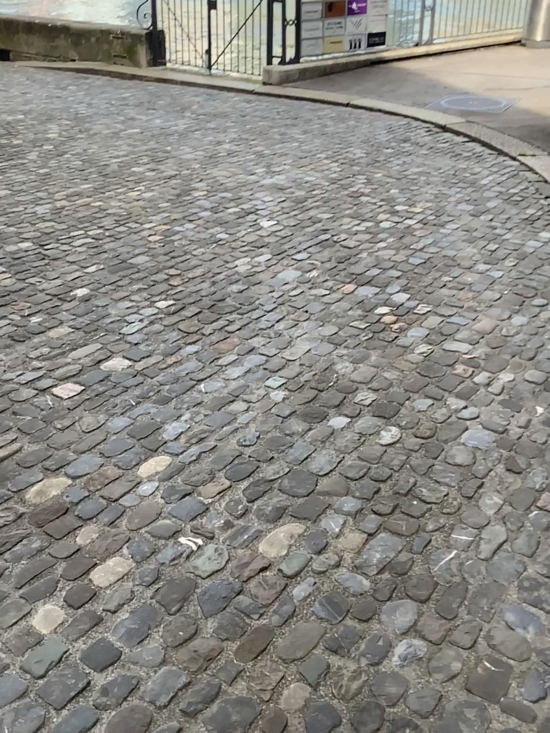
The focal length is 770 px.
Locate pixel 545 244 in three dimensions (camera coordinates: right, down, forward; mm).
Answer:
(1600, -722, 4617)

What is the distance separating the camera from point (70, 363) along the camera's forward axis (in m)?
3.15

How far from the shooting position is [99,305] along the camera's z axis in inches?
145

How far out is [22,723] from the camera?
5.39 ft

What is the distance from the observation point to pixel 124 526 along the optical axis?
2243 mm

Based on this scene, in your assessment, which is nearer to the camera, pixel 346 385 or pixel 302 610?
pixel 302 610

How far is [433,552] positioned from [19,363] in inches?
73.1

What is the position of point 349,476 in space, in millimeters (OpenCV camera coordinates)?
(243, 357, 2498)

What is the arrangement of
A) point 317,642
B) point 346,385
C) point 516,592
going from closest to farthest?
point 317,642 < point 516,592 < point 346,385

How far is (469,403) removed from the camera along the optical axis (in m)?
2.93

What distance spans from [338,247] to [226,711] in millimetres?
3183

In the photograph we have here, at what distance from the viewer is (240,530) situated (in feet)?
7.38

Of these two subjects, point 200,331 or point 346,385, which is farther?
point 200,331

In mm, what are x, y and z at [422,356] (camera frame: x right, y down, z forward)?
(623, -41, 3276)

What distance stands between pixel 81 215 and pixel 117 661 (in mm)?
3639

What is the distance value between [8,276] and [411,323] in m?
2.07

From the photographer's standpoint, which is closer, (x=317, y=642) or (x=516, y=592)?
(x=317, y=642)

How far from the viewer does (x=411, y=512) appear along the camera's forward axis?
2341 millimetres

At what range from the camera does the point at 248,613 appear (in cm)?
196

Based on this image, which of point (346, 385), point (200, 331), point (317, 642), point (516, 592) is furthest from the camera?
point (200, 331)

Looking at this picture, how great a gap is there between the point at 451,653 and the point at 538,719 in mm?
239

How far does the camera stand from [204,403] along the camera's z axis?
2.89 metres

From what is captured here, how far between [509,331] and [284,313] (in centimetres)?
103
